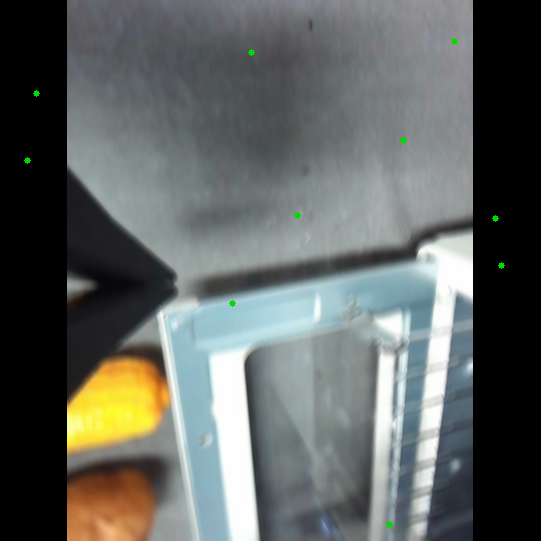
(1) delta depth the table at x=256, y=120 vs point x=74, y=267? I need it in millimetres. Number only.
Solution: 146
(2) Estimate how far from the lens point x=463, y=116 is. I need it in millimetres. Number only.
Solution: 280
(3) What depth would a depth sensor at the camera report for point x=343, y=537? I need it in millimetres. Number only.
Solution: 383
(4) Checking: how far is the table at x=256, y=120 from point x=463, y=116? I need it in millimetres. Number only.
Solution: 141
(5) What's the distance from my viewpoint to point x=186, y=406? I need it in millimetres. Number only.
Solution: 227
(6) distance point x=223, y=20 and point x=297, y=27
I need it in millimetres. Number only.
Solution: 40
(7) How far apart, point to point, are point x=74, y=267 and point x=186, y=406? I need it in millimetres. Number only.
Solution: 155
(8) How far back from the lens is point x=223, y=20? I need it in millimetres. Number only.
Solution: 216
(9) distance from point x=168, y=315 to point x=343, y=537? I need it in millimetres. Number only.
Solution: 308
